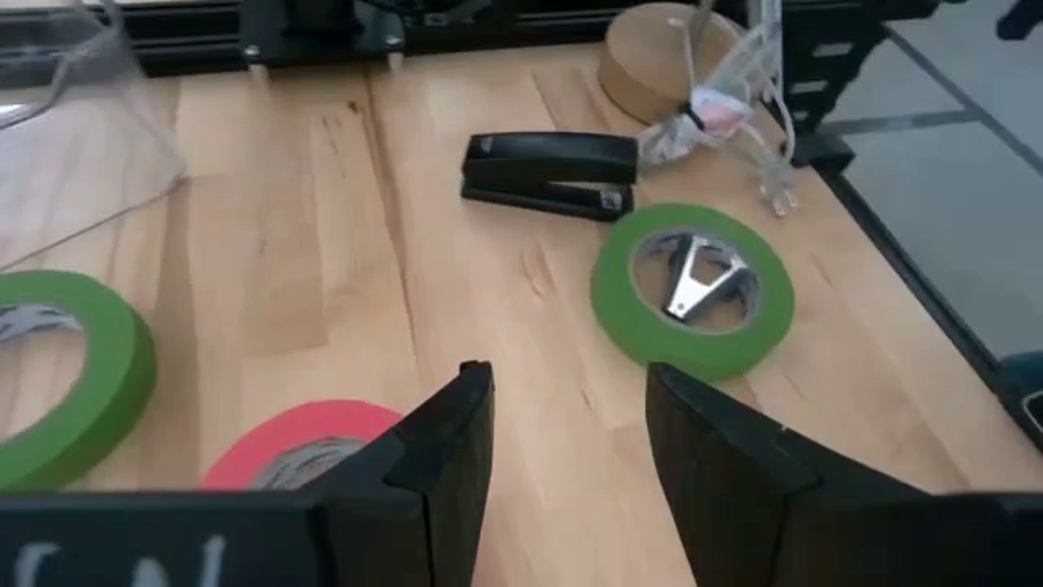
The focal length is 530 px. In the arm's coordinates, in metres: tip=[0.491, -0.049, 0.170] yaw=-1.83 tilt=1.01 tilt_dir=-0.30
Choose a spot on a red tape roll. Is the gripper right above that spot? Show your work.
Red tape roll: pixel (338, 418)
Spot straight below the gripper: (526, 564)
Error right in the picture ≈ -0.091 m
Error up in the picture ≈ 0.055 m
Picture right, in the arm's axes = (cos(yaw), sin(yaw)) = (cos(-1.83), sin(-1.83)) = (-0.256, -0.967)
Picture up, in the arm's axes = (-sin(yaw), cos(yaw)) = (0.967, -0.256)
Move = error right · picture right + error up · picture up = -0.091 · (-0.256, -0.967) + 0.055 · (0.967, -0.256) = (0.076, 0.074) m
Target = tip + move = (0.491, -0.049) + (0.076, 0.074) = (0.567, 0.025) m
Distance to move = √(0.076² + 0.074²) = 0.106 m
Lined up (within 0.02 m)? 0.106 ≥ 0.02, so no
